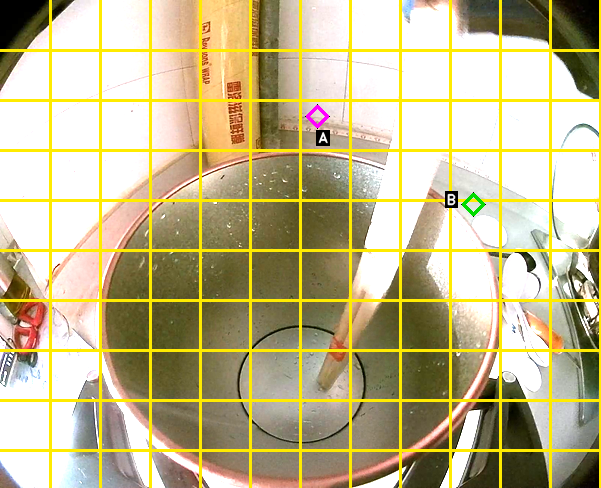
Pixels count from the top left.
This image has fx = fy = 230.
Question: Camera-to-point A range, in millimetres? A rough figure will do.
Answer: About 375 millimetres

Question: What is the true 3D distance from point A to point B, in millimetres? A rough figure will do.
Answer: About 350 millimetres

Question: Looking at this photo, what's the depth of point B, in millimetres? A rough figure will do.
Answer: About 361 millimetres

